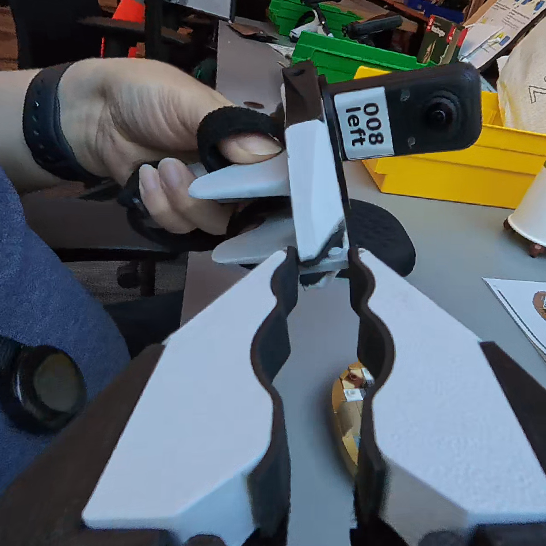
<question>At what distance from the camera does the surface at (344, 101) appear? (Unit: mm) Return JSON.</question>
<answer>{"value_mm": 264}</answer>
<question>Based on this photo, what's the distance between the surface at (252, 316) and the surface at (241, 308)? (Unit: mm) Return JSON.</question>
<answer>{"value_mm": 4}</answer>
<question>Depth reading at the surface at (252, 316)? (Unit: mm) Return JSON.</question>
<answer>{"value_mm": 104}</answer>
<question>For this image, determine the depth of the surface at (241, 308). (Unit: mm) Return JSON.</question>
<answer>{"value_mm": 107}</answer>
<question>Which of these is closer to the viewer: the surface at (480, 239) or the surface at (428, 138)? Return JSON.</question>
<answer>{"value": "surface at (428, 138)"}</answer>
